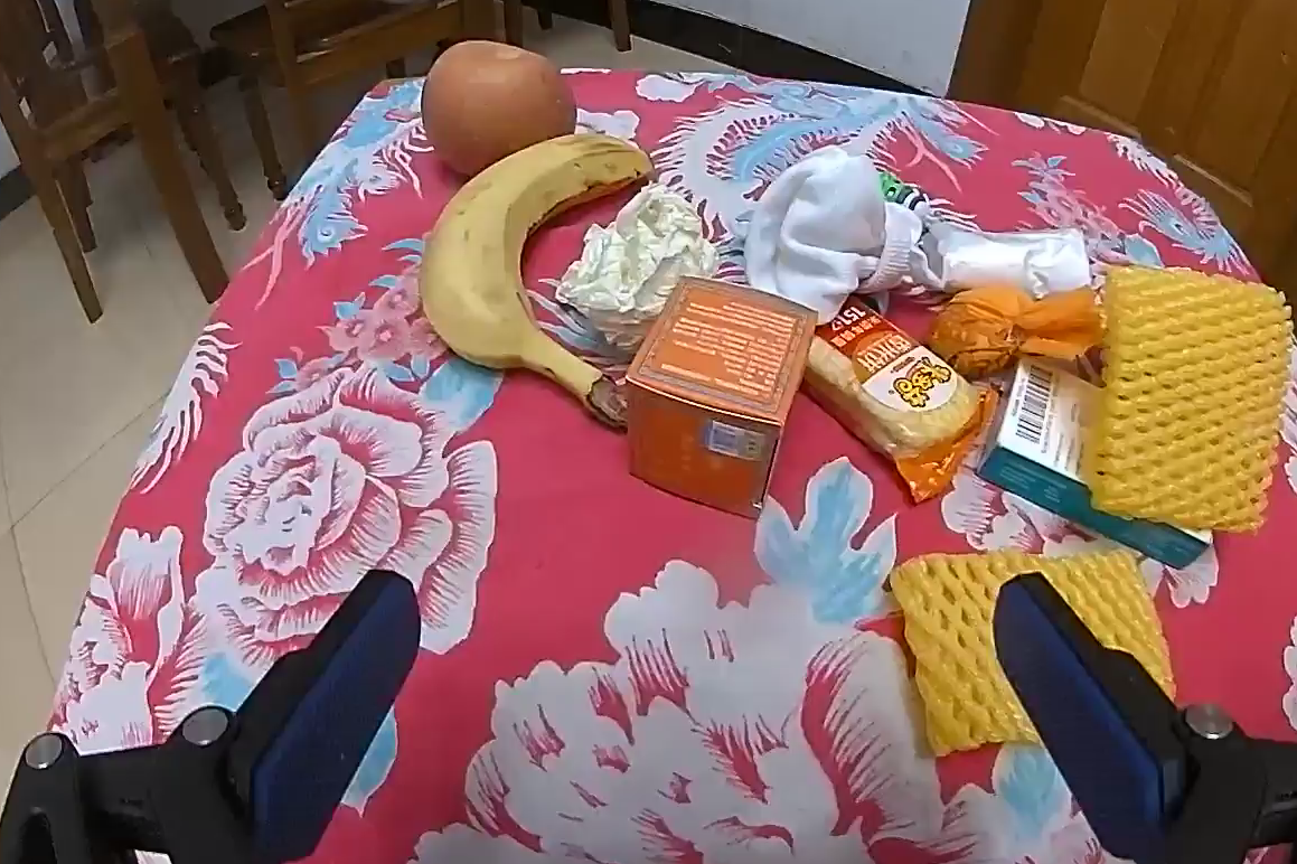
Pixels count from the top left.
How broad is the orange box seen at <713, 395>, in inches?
1.7
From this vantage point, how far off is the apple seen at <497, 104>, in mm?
283
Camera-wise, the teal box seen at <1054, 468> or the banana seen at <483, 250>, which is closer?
teal box
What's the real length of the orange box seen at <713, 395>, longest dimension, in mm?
66
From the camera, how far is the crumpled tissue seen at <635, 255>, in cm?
22.7
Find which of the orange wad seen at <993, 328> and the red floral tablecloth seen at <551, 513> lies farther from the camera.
orange wad
